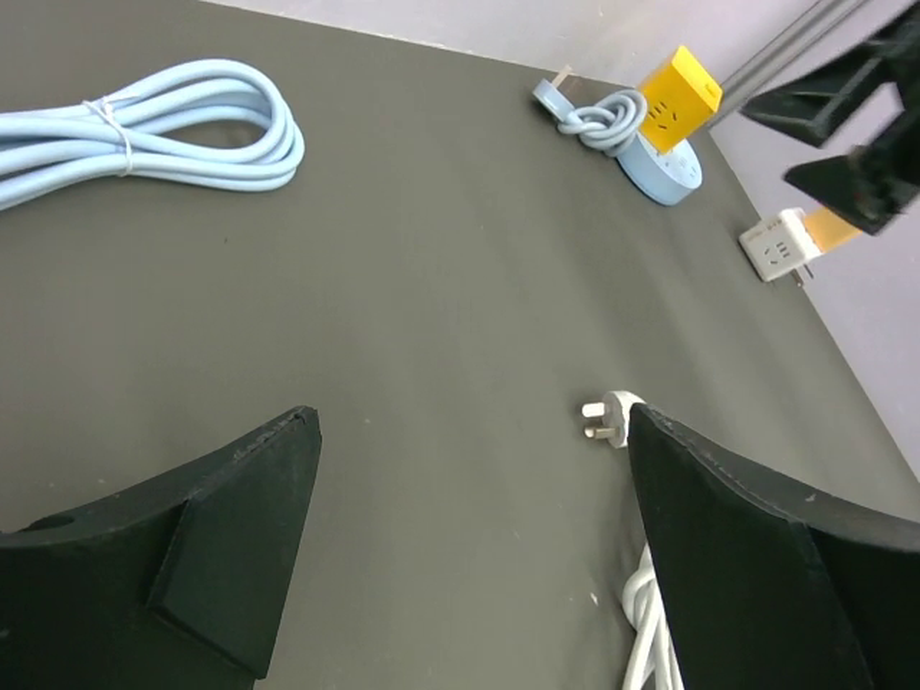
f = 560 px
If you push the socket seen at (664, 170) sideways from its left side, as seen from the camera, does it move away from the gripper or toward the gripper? away from the gripper
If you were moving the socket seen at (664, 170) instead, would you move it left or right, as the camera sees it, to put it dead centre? left
